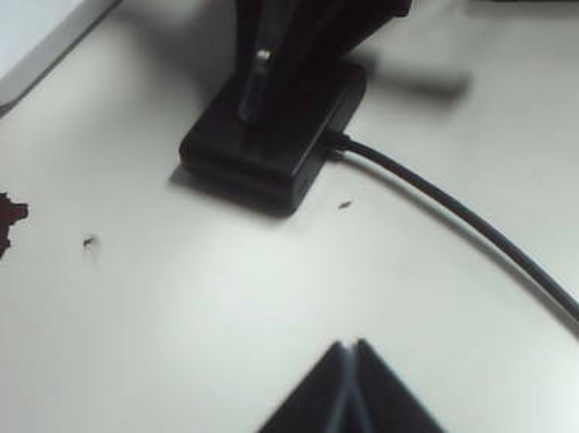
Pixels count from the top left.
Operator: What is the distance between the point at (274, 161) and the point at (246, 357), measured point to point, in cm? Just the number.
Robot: 7.0
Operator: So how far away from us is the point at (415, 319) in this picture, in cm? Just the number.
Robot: 24.2
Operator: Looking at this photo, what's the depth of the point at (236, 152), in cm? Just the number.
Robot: 25.7
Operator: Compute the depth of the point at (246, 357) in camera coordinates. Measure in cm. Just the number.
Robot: 24.4
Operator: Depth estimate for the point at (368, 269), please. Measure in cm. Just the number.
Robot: 25.5
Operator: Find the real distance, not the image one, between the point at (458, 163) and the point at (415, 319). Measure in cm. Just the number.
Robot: 7.1
